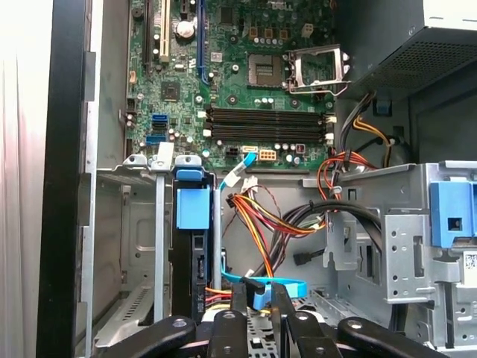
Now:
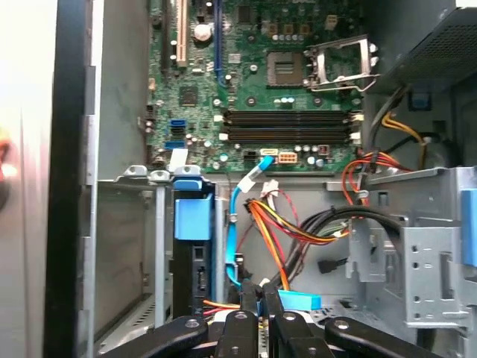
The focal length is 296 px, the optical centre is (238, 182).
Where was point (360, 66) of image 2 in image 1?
[333, 72]
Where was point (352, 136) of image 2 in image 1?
[326, 136]
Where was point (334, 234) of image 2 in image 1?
[312, 226]
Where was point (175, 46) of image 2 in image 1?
[158, 41]
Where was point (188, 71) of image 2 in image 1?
[171, 66]
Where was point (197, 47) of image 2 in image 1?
[179, 43]
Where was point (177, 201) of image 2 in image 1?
[179, 190]
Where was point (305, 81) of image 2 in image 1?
[283, 84]
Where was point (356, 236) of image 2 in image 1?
[332, 228]
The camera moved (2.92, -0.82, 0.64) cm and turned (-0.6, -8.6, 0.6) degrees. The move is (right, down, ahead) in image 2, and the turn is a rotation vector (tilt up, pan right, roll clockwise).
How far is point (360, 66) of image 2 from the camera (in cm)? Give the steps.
In image 1: (333, 72)
Lens distortion: small
With the camera's turn undone = (333, 72) rotated by (0.6, 8.6, -0.6) degrees = (384, 60)
Disparity in x = 384 - 360 = 24 px
Pixels from centre = 384 - 238 = 146 px
Depth = (focal length · move right - pixels from centre · move ahead) / disparity = (296 · 2.92 - 146 · 0.64) / 24 = (864.32 - 93.44) / 24 = 770.88 / 24 = 32.1 cm
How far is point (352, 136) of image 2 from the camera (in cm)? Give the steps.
In image 1: (326, 136)
Lens distortion: small
With the camera's turn undone = (326, 136) rotated by (0.6, 8.6, -0.6) degrees = (377, 129)
Disparity in x = 377 - 352 = 25 px
Pixels from centre = 377 - 238 = 139 px
Depth = (focal length · move right - pixels from centre · move ahead) / disparity = (296 · 2.92 - 139 · 0.64) / 25 = (864.32 - 88.96) / 25 = 775.36 / 25 = 31.0 cm
